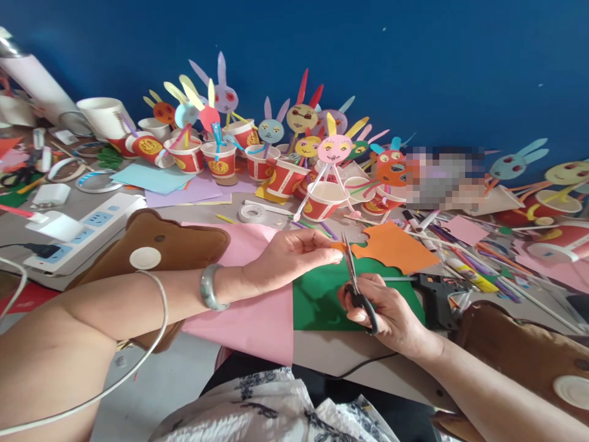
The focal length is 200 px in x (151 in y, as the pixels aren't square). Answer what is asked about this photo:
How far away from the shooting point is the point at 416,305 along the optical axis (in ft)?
1.110

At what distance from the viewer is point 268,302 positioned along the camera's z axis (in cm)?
27.4

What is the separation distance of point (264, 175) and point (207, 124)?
16.3cm

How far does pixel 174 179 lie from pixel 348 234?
0.403m

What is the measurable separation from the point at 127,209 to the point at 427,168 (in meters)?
0.584

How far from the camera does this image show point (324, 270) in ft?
1.130

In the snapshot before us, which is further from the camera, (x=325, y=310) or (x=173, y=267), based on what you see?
(x=325, y=310)

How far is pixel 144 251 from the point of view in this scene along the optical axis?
232mm

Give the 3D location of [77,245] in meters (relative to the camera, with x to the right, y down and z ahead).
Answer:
(-0.328, 0.051, 0.253)

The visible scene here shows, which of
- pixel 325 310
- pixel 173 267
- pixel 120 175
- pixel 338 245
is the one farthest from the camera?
pixel 120 175

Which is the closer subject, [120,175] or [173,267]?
[173,267]

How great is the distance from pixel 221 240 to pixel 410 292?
32.6 centimetres

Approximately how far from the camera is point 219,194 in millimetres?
404

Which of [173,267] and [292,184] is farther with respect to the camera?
[292,184]

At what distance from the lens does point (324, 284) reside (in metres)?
0.324

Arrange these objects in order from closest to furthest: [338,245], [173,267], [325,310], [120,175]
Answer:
[338,245]
[173,267]
[325,310]
[120,175]

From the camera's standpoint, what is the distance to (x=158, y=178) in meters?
0.394

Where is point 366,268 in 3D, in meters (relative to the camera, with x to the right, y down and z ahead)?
(0.122, 0.110, 0.363)

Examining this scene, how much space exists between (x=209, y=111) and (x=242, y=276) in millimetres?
363

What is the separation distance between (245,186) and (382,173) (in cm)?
27.0

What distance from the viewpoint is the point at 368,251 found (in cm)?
38.3

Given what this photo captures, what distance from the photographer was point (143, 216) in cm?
27.2

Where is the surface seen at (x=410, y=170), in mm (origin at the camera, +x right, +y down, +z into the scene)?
(232, -138, 437)
